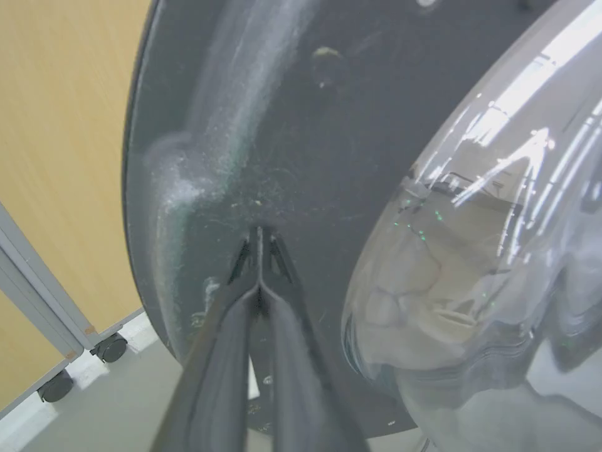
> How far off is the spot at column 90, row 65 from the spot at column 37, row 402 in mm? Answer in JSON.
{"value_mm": 715}
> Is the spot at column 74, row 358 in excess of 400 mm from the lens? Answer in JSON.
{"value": true}
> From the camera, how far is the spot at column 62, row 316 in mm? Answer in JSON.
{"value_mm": 591}
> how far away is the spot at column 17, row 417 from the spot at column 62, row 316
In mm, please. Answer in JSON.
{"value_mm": 239}
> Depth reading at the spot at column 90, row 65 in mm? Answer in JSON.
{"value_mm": 489}
